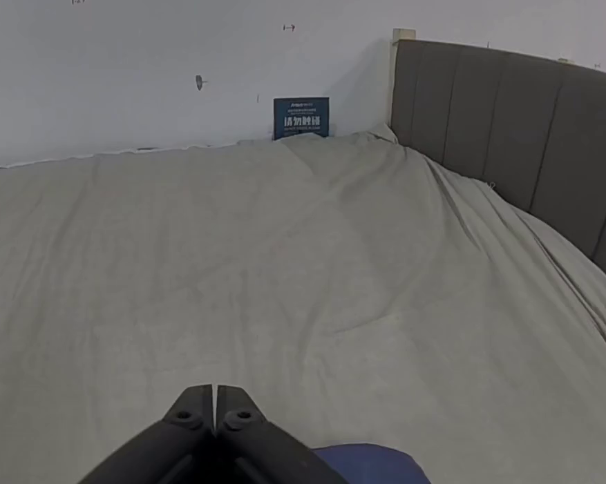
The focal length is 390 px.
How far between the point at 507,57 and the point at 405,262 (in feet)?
1.496

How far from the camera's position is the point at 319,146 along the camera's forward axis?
3.420 feet

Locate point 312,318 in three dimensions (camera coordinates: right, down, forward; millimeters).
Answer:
(13, 89, 453)

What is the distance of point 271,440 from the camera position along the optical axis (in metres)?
0.082

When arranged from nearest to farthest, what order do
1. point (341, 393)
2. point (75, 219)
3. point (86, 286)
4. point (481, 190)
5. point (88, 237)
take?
1. point (341, 393)
2. point (86, 286)
3. point (88, 237)
4. point (75, 219)
5. point (481, 190)

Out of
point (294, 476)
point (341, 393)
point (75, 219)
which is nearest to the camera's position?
point (294, 476)

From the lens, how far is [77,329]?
1.303ft

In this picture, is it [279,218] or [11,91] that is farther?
[11,91]

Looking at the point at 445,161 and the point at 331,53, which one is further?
the point at 331,53

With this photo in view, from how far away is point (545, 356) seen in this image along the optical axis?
1.319ft

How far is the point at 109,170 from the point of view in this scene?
85.6cm

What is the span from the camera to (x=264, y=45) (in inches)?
41.30

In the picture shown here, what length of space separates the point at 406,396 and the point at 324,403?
0.083 m

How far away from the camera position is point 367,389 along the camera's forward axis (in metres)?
0.373

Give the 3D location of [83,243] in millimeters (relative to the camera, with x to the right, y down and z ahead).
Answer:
(-348, 5, 557)

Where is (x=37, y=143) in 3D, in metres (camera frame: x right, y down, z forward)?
(-0.808, -0.305, 0.988)

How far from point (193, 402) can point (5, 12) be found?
127.5 centimetres

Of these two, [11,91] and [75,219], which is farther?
[11,91]

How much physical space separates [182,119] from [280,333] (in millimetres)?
873

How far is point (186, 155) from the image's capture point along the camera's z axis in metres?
0.977

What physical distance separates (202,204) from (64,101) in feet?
2.193

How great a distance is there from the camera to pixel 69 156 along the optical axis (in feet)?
3.411

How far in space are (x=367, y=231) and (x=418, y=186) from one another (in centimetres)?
22.4
